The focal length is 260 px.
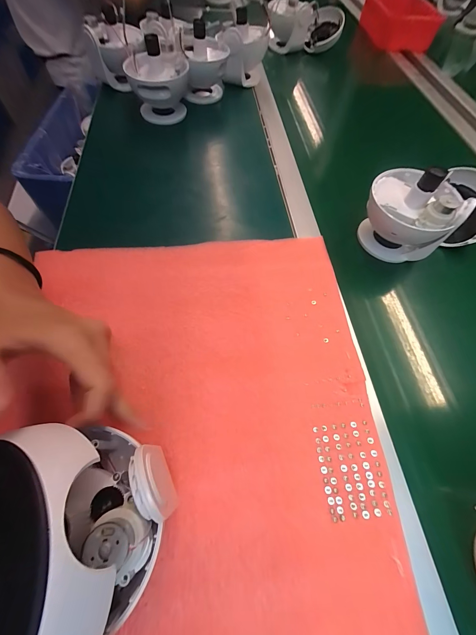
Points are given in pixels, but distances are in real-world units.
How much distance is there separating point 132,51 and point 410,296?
2.404ft

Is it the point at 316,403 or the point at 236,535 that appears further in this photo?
the point at 316,403

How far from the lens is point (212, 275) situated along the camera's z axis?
35.0 cm

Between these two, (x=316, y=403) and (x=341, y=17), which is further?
(x=341, y=17)

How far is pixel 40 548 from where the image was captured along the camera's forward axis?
0.326ft

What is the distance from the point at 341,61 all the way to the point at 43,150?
3.062ft

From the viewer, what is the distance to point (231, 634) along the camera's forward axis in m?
0.191

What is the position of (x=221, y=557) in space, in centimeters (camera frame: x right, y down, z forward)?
(-1.4, 19.6, 21.0)

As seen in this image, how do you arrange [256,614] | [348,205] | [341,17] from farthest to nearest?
[348,205] > [341,17] > [256,614]

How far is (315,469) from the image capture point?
245 mm

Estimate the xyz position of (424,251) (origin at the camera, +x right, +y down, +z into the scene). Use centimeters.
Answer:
(26.4, -9.3, 36.4)

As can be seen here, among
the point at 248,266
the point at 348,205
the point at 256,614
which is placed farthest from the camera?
the point at 348,205

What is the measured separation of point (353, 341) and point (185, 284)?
22.0cm

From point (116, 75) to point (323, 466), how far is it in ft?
2.650

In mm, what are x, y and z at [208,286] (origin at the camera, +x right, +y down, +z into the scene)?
(-39, -41, 340)

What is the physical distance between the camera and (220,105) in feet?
1.981

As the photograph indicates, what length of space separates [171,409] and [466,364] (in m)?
0.597

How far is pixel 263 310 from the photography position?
0.324m

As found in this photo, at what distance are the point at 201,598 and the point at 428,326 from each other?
588mm

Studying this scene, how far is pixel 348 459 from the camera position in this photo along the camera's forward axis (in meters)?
0.249

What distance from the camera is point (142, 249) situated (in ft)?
1.167

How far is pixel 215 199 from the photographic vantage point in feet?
1.395

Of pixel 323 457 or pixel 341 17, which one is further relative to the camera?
pixel 341 17
